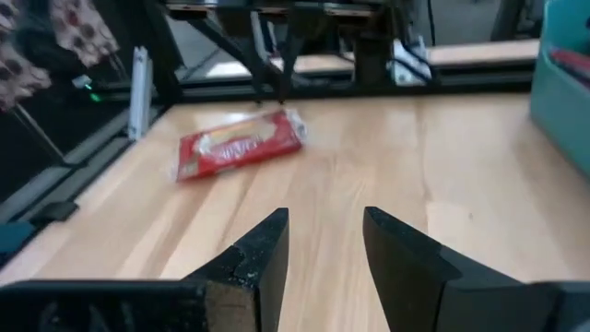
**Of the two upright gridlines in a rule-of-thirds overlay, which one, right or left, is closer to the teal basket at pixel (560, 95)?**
Right.

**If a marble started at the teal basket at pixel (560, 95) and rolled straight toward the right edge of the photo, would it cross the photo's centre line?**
No.

